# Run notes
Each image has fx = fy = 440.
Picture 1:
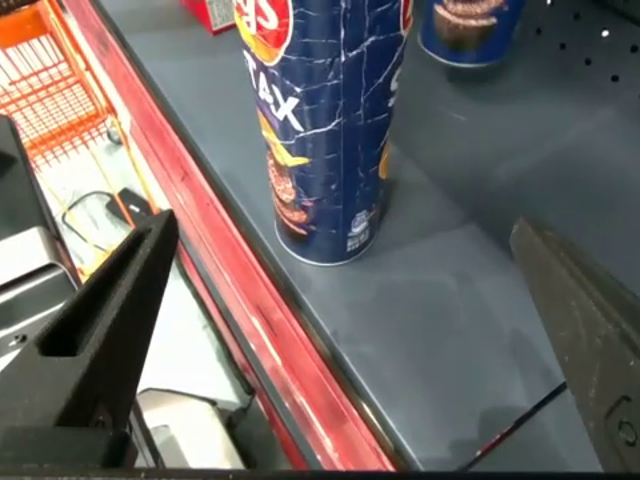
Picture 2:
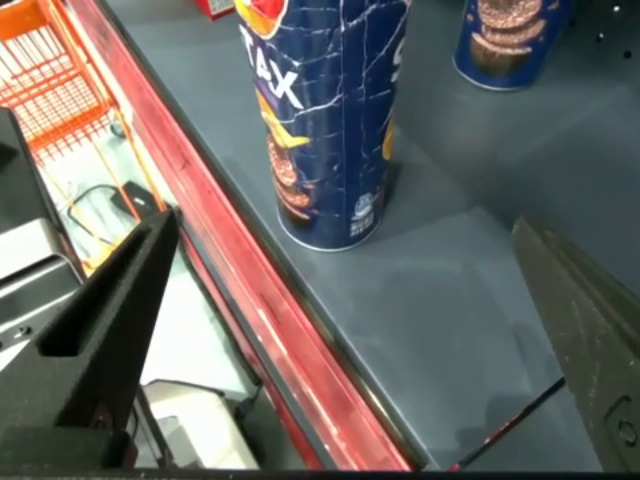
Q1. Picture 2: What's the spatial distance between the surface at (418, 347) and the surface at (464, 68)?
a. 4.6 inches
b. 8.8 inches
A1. b.

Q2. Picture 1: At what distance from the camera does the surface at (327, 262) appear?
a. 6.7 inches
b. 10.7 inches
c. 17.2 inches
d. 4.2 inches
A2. b.

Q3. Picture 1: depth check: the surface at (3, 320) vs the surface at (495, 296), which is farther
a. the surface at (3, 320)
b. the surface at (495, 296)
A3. a.

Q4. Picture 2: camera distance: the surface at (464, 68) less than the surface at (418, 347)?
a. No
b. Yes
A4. a.

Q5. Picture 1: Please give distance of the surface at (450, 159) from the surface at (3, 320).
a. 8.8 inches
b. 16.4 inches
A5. b.

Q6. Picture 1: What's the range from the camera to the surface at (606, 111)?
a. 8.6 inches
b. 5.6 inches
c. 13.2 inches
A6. c.

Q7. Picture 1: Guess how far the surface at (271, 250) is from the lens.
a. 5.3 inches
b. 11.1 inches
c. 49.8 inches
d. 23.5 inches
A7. b.

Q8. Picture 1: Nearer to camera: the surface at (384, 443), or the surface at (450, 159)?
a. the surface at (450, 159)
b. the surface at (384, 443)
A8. b.

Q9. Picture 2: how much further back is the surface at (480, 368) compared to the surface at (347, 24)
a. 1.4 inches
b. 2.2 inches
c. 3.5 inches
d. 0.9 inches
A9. c.

